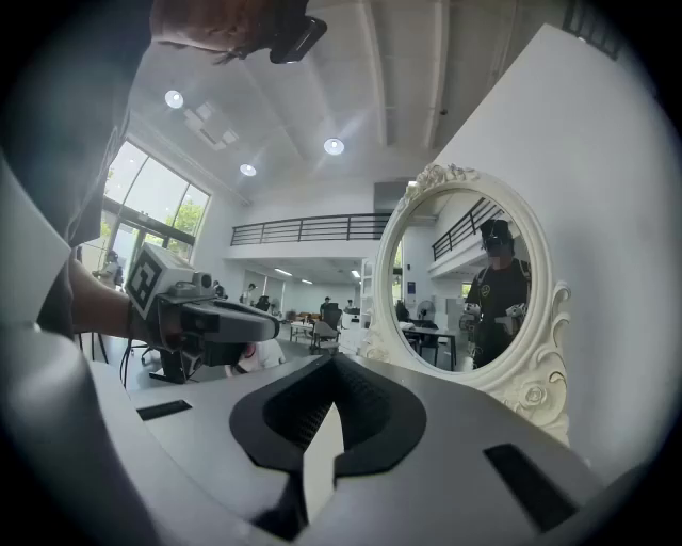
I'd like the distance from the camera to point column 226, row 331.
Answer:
Estimated at 143 millimetres.
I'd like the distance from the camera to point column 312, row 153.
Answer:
Estimated at 3203 millimetres.
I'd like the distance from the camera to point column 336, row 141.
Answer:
Estimated at 2911 millimetres.
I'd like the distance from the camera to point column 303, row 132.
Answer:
Estimated at 2742 millimetres.
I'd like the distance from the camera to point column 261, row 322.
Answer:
Estimated at 155 millimetres.
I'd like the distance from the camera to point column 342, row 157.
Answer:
Estimated at 3261 millimetres.
